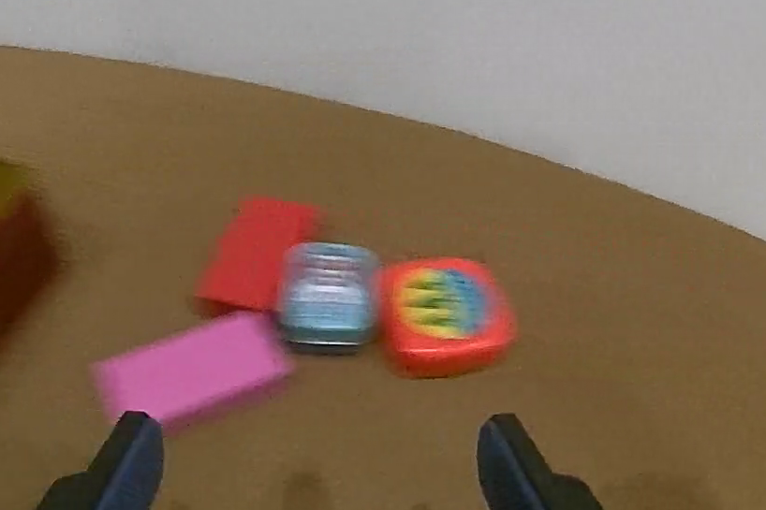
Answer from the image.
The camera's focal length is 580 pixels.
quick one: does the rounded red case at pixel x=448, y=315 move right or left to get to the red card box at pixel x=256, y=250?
Left

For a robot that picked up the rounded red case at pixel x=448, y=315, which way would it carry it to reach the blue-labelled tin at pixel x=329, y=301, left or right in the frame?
Left

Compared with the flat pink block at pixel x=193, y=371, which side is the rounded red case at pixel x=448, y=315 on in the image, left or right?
Right

